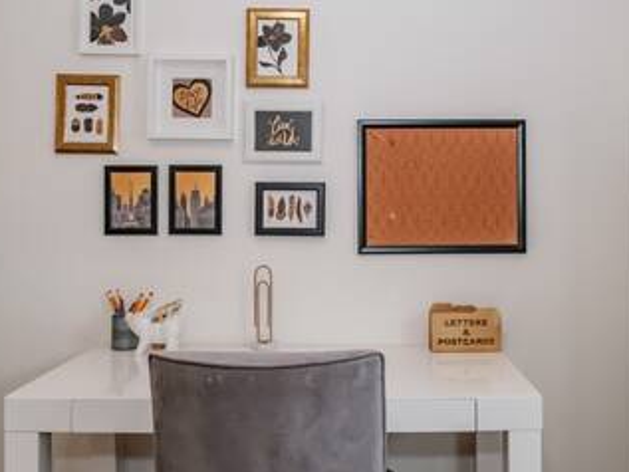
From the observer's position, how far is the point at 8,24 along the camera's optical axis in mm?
2346

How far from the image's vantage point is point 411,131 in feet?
7.28

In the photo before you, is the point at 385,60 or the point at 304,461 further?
the point at 385,60

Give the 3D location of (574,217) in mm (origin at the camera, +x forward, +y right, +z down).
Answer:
(2200, 865, -61)

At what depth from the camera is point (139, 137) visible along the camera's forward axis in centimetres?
233

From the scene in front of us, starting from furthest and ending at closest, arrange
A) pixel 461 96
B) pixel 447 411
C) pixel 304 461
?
pixel 461 96, pixel 447 411, pixel 304 461

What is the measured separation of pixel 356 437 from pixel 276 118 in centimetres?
118

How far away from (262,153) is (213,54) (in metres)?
0.37

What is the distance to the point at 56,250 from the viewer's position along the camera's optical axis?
7.83ft

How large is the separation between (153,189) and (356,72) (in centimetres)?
77

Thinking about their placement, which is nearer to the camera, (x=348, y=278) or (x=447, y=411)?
(x=447, y=411)

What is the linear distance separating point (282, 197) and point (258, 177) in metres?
0.10

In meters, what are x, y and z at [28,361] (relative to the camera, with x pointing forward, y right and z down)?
(2.43, -0.92, 0.40)

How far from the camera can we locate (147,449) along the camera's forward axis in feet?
7.82

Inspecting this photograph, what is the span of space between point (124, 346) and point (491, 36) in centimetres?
156

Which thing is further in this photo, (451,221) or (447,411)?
(451,221)

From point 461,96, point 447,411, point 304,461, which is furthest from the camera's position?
point 461,96

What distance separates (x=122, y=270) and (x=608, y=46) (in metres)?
1.78

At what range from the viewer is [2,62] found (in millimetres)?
2356

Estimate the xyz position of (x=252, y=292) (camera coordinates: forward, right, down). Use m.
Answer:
(2.33, -0.20, 0.18)

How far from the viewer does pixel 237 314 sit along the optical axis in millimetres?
2347

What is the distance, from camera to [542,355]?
7.40 feet

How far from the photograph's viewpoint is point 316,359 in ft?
4.63
